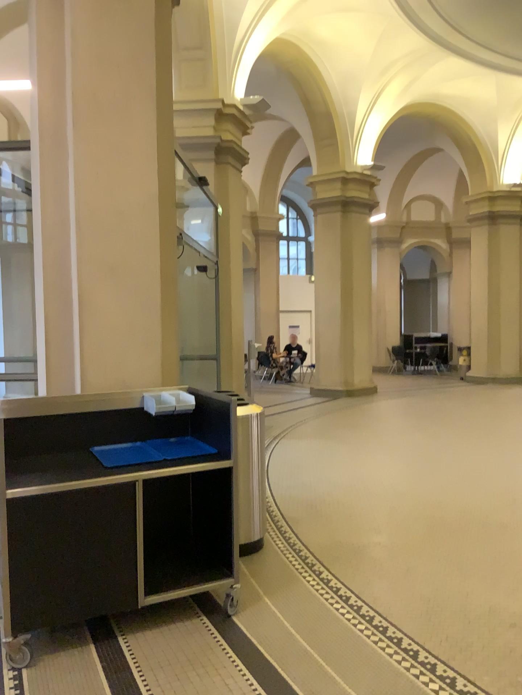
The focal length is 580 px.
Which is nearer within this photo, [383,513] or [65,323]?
[65,323]

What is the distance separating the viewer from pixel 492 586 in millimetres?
3463

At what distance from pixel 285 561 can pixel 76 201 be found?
2.71 meters

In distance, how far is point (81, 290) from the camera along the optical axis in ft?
12.2

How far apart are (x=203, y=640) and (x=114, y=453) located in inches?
43.7

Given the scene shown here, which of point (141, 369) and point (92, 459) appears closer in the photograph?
point (92, 459)

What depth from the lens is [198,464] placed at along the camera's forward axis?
3.14 m

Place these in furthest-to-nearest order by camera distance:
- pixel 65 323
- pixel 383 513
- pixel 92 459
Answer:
pixel 383 513
pixel 65 323
pixel 92 459

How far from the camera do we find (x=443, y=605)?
3230 millimetres

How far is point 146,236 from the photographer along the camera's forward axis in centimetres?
382

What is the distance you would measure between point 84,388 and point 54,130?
167 centimetres

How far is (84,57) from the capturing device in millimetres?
3596

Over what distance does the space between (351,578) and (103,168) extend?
2986mm

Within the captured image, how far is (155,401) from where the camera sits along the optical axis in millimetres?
3641

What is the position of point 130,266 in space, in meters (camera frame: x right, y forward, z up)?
(-0.85, 3.77, 0.52)

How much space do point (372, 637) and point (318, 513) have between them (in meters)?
1.81

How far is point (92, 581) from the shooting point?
9.50ft

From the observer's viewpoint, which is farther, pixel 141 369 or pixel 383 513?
pixel 383 513

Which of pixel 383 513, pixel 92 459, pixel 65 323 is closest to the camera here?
pixel 92 459

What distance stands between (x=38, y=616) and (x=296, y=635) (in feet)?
4.17

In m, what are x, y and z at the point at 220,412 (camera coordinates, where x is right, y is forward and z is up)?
(-0.24, 3.36, -0.39)

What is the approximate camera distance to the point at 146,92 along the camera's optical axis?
3.78 m

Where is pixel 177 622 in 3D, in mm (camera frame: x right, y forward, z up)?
(-453, 3080, -1466)
